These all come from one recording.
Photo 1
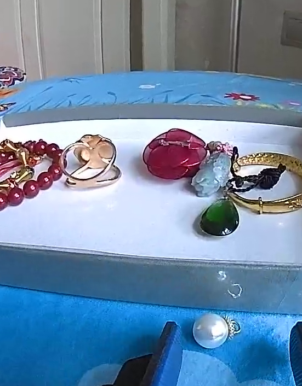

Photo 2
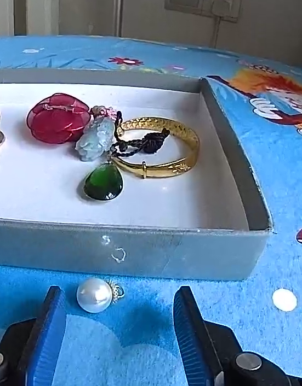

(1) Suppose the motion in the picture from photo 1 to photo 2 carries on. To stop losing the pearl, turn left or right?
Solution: left
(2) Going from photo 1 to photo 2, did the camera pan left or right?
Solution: right
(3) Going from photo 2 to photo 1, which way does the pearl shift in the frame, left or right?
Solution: right
